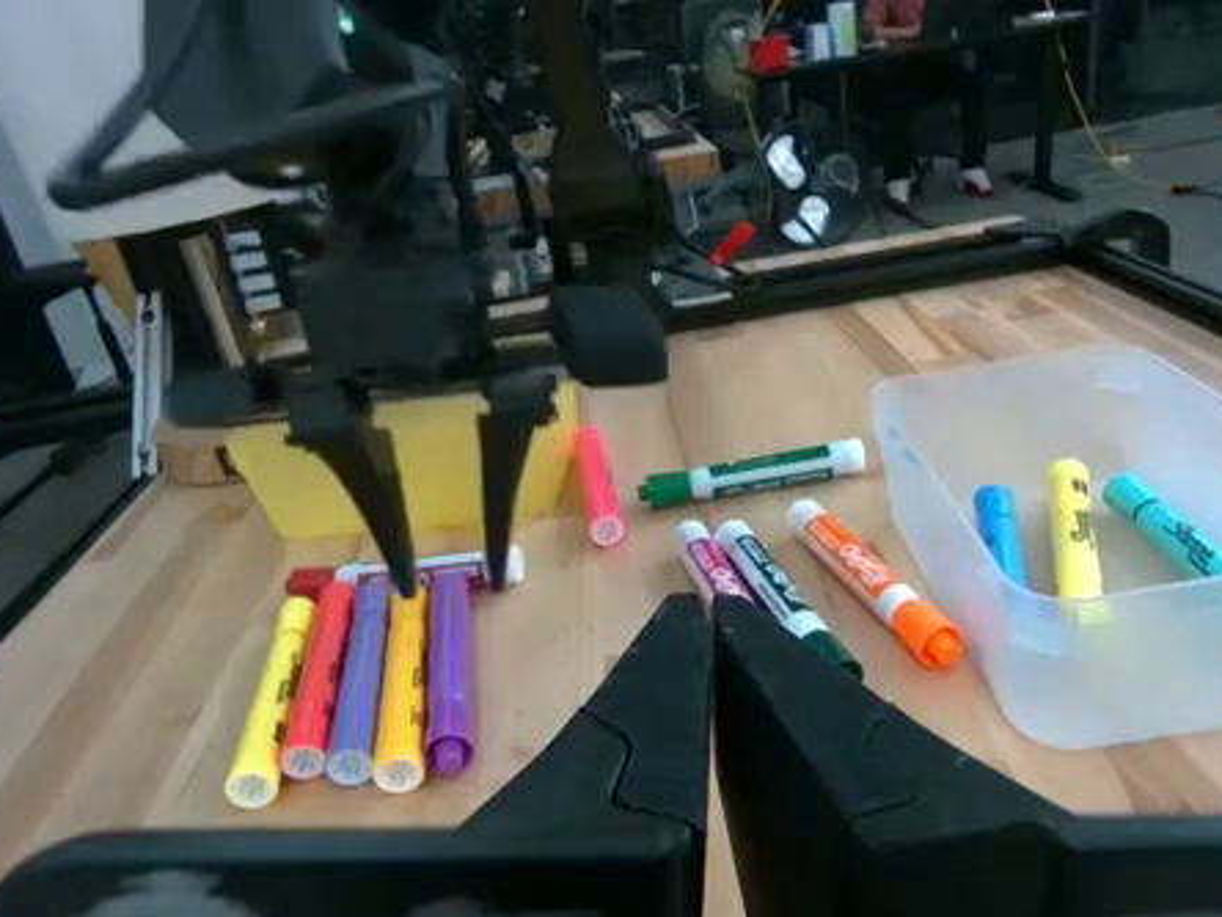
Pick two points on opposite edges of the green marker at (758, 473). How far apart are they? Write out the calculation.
Real size ~ 12.1 cm
Edge pixels: (639, 495), (864, 454)
Size in the image = sqrt((864 - 639)**2 + (495 - 454)**2) = 229 px
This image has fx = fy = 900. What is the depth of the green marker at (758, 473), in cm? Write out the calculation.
Distance from the camera = focal length * real size / size in the image = 900 * 12.1 / 229 = 47.6 cm
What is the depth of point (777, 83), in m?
3.95
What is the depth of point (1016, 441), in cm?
43.1
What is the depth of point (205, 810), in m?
0.33
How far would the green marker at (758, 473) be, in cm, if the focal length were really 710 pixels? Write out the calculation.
Distance from the camera = focal length * real size / size in the image = 710 * 12.1 / 229 = 37.5 cm
